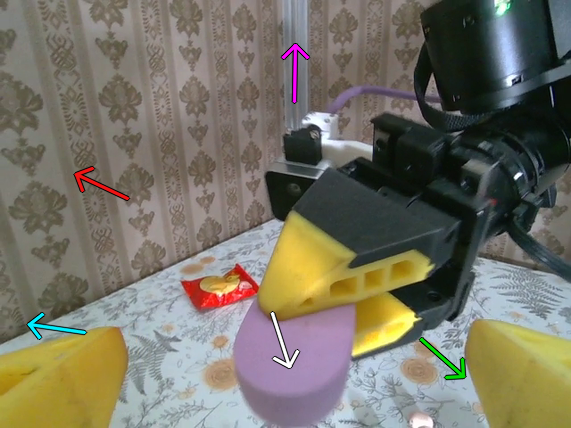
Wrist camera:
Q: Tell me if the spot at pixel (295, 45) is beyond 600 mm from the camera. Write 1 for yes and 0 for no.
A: 1
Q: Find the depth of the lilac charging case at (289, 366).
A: 108 mm
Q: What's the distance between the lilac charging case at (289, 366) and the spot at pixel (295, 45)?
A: 811 mm
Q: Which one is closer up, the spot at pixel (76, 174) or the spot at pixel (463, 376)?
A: the spot at pixel (463, 376)
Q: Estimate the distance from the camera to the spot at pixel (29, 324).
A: 481 mm
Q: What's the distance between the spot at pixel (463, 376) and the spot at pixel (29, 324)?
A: 565 mm
